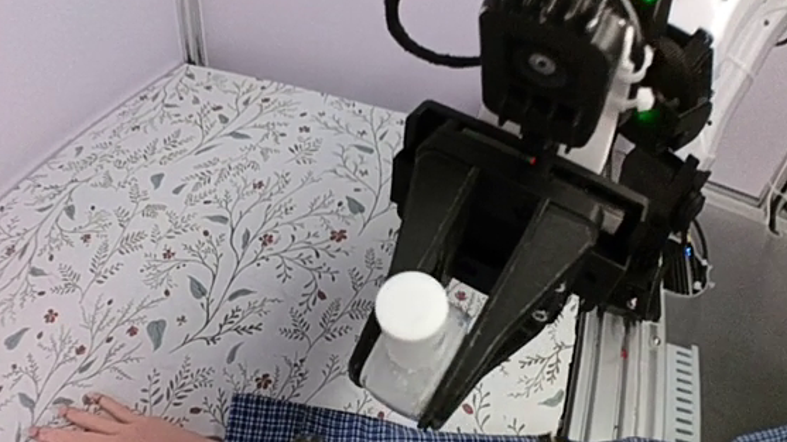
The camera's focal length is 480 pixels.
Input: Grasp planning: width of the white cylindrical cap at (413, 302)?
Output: 1.5 centimetres
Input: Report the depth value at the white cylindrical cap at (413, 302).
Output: 10.3 centimetres
